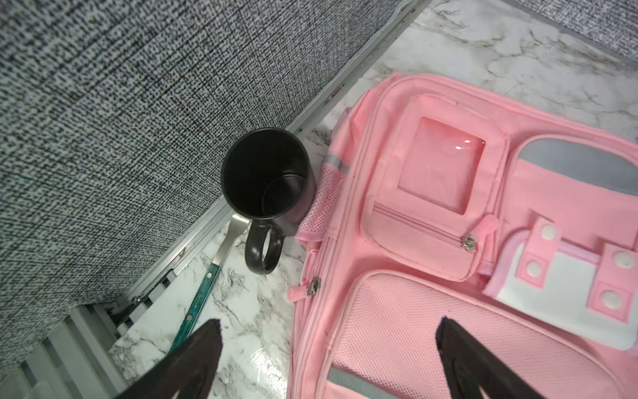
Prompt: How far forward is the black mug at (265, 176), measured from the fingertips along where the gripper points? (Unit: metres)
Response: 0.177 m

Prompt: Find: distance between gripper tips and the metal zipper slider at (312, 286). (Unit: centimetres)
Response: 9.4 cm

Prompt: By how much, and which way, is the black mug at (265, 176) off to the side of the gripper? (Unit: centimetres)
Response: left: 6.4 cm

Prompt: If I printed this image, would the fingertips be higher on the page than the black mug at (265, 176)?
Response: no

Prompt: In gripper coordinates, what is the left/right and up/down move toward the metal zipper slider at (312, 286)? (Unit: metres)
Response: left: 0.008 m and down: 0.057 m

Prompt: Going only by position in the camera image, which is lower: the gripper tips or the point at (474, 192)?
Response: the gripper tips

